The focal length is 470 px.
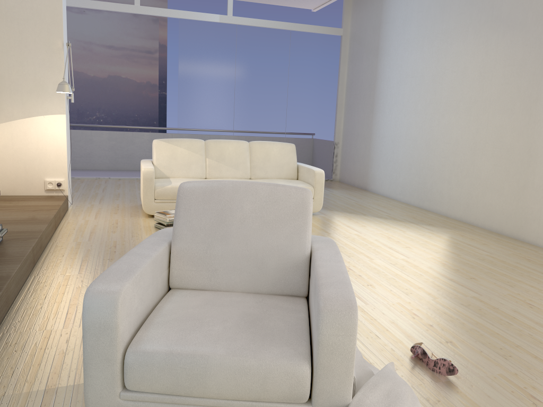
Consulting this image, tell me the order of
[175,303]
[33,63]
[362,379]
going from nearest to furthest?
[362,379] → [175,303] → [33,63]

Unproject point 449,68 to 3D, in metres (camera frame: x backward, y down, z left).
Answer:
(-6.08, -1.75, -2.30)

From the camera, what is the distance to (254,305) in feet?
6.33

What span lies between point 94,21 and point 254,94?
6641 mm

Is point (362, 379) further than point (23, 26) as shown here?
No

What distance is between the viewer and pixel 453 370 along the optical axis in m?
2.18

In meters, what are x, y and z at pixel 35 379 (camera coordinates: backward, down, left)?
(-2.02, 0.76, 1.01)

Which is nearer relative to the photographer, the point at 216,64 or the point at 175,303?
the point at 175,303

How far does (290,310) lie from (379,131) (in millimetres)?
6317

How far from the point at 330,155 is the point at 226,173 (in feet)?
12.1

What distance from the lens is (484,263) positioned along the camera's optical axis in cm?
409

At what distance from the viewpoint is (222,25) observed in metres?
8.13

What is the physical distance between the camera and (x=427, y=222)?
5729 millimetres

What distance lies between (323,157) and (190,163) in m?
3.91

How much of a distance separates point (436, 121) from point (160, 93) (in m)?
11.1

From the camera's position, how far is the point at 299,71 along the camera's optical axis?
868 centimetres

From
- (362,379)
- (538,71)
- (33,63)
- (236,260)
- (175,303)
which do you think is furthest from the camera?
(33,63)

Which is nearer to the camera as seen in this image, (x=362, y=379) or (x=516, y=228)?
(x=362, y=379)

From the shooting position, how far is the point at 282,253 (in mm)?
2072

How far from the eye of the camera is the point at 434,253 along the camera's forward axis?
14.2 ft

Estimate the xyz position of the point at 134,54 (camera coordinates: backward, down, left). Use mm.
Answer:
(-13804, -4366, 4008)

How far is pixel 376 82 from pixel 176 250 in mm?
6546

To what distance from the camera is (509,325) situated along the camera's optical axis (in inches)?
111
